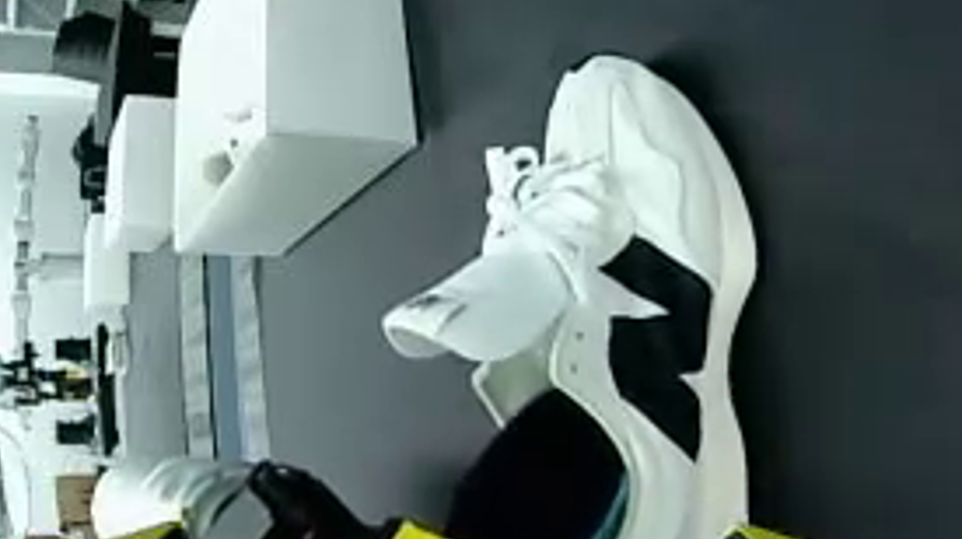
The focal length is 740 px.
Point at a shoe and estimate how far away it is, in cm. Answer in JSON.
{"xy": [603, 292], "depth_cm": 33.3}
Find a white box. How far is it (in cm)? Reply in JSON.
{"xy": [292, 110], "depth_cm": 57.1}
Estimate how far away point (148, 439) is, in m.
1.943
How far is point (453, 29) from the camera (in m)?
0.594
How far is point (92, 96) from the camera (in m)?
4.554
